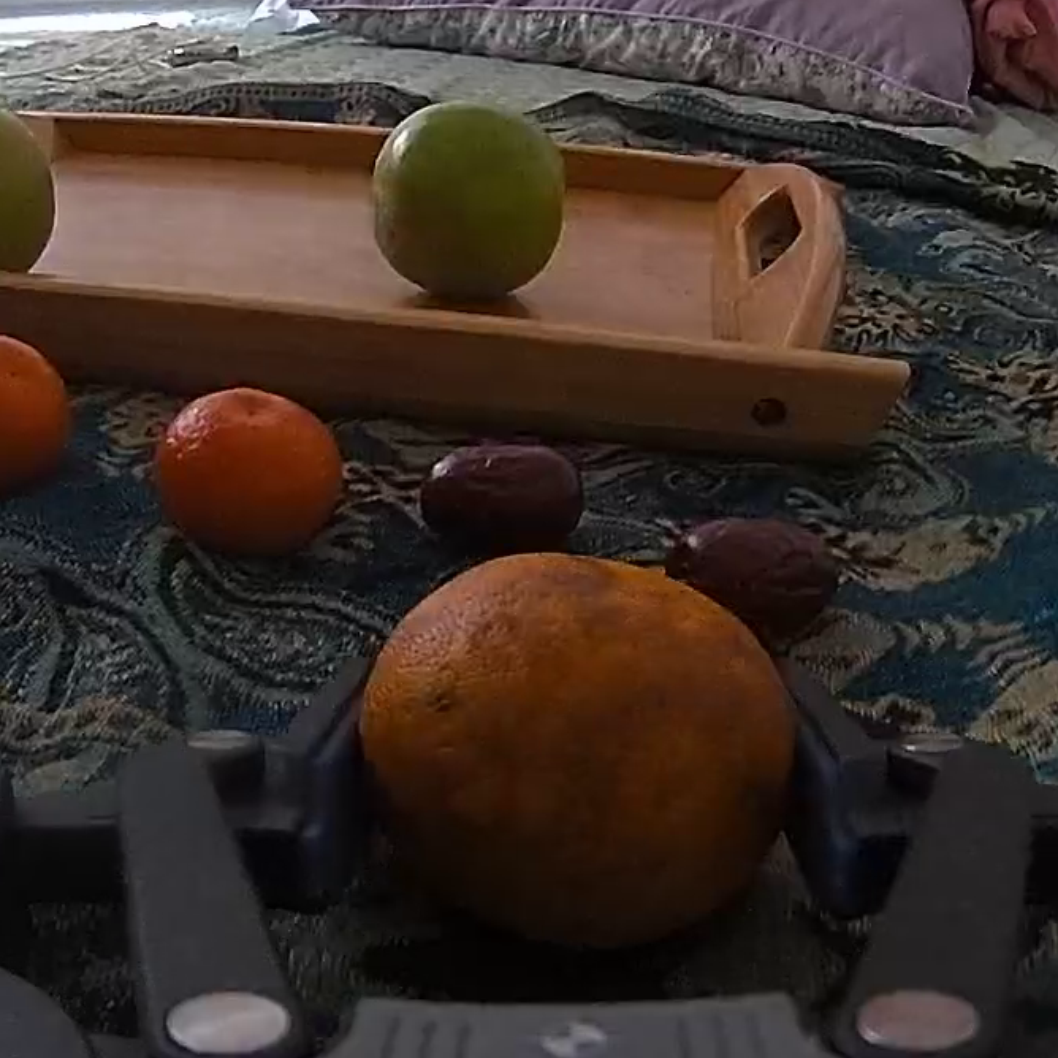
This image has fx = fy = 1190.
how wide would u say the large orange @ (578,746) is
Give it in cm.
A gripper closing on the large orange @ (578,746) needs an opening of about 4.3 cm.
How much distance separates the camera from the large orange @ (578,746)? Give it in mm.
The large orange @ (578,746) lies at roughly 103 mm from the camera.
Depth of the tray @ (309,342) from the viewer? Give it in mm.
From where the picture was taken, the tray @ (309,342) is about 280 mm away.
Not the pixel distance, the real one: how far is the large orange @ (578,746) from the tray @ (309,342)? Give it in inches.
The real-world distance between the large orange @ (578,746) and the tray @ (309,342) is approximately 7.6 in.
